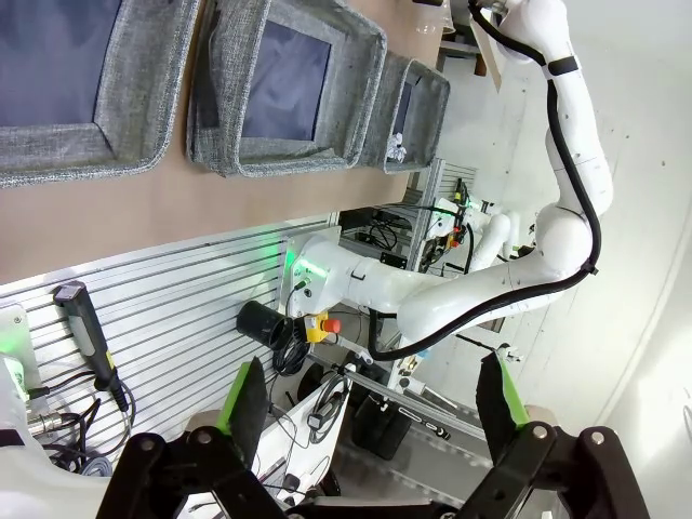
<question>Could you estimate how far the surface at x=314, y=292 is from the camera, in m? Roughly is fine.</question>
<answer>It's about 0.95 m away.</answer>
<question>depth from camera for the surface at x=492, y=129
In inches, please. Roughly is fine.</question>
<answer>It's about 126 in away.</answer>
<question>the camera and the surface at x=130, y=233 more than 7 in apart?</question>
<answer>Yep</answer>
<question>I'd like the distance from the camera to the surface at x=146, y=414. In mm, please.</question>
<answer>Somewhere near 652 mm.</answer>
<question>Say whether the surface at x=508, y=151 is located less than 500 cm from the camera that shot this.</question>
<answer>Yep</answer>
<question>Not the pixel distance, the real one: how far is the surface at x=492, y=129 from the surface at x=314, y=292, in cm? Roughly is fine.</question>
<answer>Just about 292 cm.</answer>
